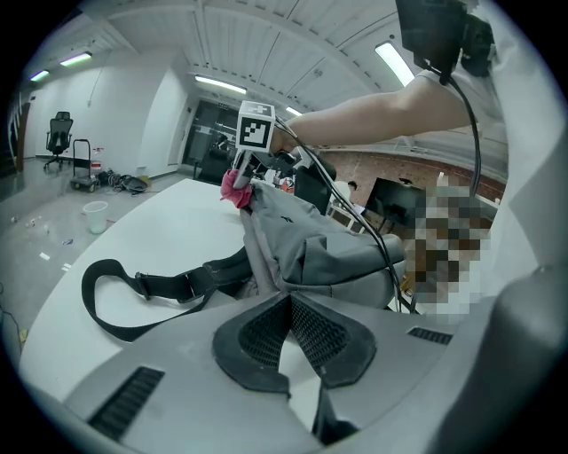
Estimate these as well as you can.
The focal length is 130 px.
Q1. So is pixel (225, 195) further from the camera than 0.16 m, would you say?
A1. Yes.

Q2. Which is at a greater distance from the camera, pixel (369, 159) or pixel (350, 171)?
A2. Pixel (350, 171).

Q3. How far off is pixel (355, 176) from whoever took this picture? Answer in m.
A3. 3.49 m.

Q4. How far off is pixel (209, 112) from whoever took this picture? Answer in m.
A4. 3.35 m.

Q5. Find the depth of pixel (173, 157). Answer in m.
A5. 3.05 m.

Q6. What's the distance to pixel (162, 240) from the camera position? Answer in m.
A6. 0.19 m.

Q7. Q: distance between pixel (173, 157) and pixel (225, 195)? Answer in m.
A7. 4.70 m.

